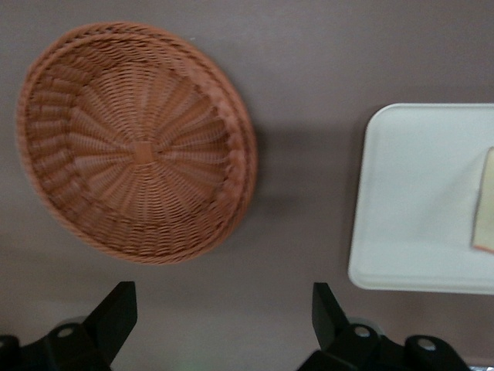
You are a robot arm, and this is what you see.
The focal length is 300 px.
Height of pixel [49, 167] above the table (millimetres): 38
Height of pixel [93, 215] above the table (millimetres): 27
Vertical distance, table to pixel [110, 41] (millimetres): 50
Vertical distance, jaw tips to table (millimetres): 254
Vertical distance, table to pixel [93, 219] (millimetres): 31
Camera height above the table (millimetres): 387
